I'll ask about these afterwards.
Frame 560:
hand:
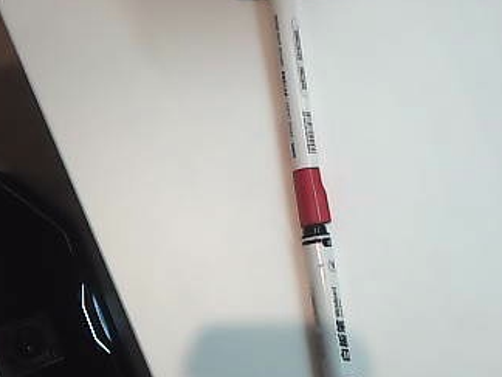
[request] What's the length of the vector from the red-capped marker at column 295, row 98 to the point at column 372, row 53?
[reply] 5.8 centimeters
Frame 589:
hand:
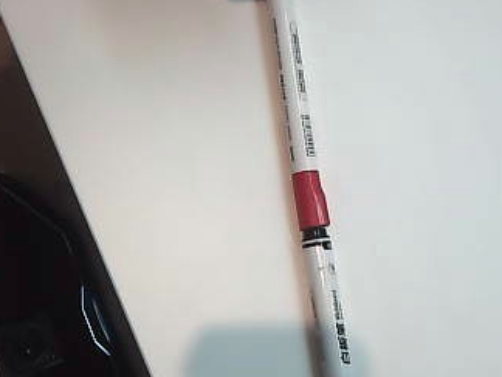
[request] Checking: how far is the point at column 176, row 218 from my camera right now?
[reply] 38.8 centimeters
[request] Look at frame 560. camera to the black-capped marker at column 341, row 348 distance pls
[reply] 37.1 centimeters
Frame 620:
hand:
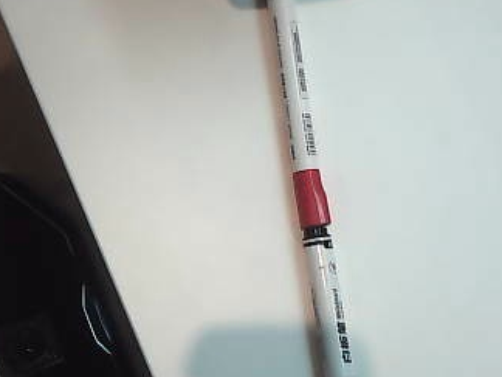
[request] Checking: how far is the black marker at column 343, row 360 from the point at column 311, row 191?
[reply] 9.0 centimeters
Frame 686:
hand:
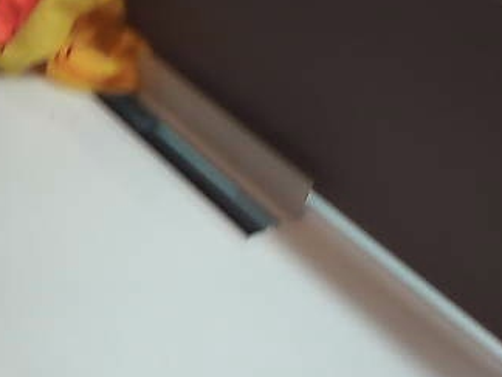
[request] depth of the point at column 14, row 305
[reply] 66.0 centimeters
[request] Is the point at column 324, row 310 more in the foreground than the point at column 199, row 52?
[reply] yes
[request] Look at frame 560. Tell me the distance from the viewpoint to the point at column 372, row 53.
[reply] 41.3 centimeters
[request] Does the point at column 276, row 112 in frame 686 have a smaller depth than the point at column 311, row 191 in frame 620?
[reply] no
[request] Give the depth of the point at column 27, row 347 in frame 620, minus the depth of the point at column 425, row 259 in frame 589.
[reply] 56.9 centimeters
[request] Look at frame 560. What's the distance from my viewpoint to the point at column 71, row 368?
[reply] 96.9 centimeters
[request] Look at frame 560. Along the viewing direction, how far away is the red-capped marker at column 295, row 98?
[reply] 39.0 centimeters
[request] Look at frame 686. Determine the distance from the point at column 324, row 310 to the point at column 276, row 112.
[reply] 28.2 centimeters
